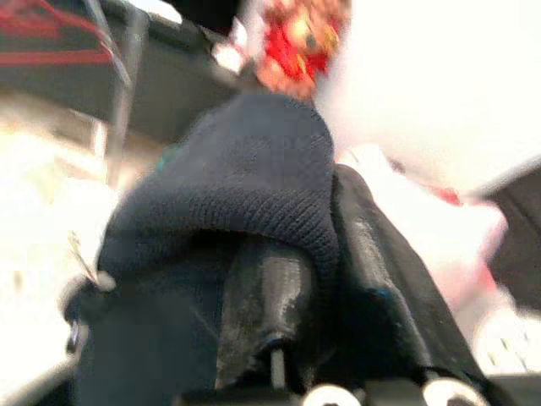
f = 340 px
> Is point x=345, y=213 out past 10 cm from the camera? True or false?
False.
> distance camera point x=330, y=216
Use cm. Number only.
6
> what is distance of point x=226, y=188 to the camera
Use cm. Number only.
7
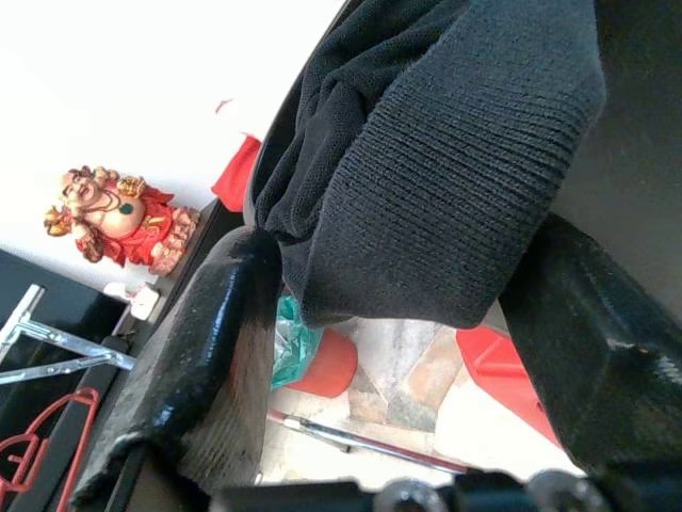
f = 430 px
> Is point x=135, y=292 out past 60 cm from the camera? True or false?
True.
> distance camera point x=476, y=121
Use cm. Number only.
7
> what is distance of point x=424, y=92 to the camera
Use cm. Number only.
7
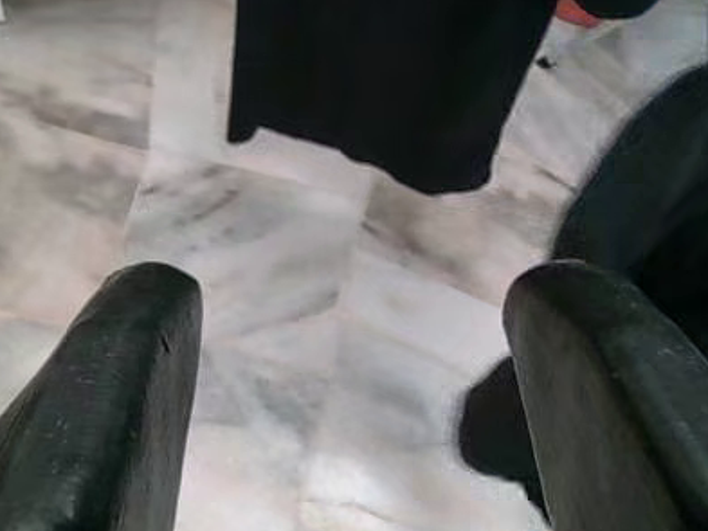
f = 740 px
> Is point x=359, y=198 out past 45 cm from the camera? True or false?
True.
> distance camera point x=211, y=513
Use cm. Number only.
77
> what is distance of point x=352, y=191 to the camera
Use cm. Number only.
105
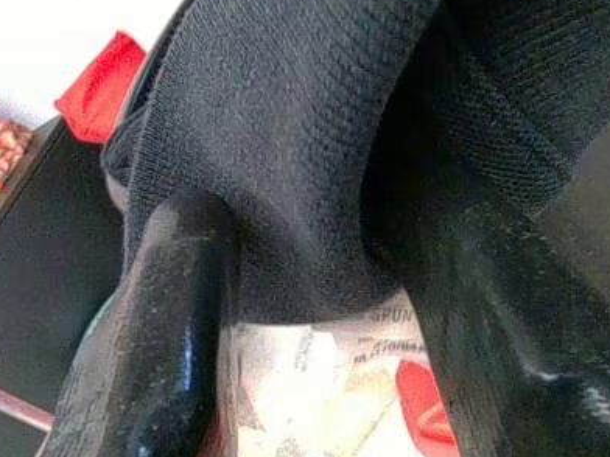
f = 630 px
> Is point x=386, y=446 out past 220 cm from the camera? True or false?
False.
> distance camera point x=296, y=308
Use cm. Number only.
12
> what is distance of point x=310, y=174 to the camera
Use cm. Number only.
8
